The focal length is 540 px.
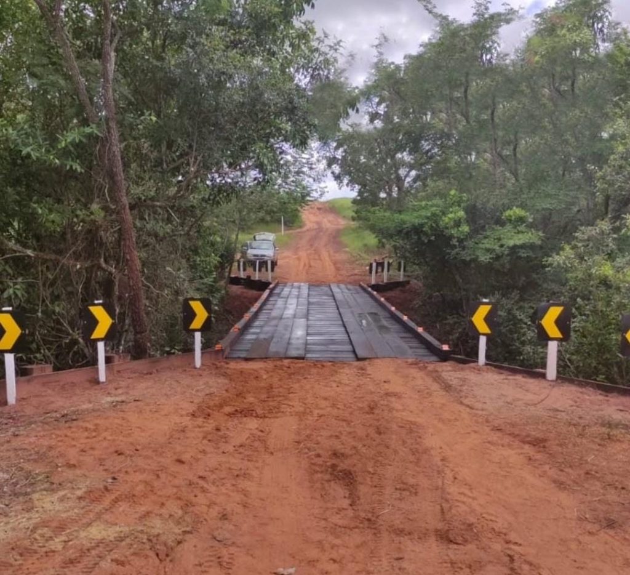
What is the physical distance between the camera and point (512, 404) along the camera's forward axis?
5.56m

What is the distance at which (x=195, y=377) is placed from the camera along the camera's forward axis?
22.1 ft

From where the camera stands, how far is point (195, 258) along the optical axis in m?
12.0

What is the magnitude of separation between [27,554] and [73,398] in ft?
10.7

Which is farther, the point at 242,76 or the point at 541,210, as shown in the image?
the point at 541,210

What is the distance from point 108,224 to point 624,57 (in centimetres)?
1381

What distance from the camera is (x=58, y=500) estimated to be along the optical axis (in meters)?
3.17

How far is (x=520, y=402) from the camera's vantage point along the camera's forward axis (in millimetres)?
5629

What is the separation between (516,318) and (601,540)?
425 inches

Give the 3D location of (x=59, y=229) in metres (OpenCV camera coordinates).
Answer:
(-3.76, -0.86, 7.96)

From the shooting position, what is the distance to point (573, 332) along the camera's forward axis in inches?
359

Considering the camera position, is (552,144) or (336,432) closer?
(336,432)

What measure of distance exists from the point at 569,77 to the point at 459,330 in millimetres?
8160

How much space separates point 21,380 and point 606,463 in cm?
562

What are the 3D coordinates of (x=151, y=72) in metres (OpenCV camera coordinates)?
(-2.69, -3.52, 8.85)

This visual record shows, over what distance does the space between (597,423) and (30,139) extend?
23.4 feet

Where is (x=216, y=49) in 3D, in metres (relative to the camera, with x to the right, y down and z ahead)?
(-1.49, -3.61, 8.19)

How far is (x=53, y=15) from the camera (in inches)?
282

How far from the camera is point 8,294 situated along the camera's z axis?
23.9 ft

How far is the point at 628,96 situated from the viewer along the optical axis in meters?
14.8

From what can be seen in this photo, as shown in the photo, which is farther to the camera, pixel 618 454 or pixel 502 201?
pixel 502 201

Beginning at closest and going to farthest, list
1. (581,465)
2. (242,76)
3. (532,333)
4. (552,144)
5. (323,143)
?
(581,465) → (242,76) → (532,333) → (552,144) → (323,143)

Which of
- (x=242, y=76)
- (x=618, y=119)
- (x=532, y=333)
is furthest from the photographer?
(x=618, y=119)
